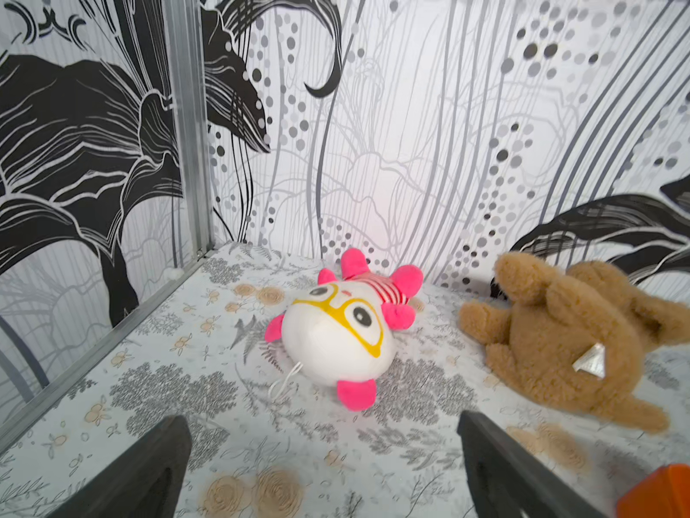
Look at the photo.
To bring the striped plush doll toward the brown teddy, should the gripper drag it leftward in the image?
=> no
A lid slides in horizontally and hides the brown teddy only after hiding the striped plush doll. From which side of the image does it enter: left or right?
=> left
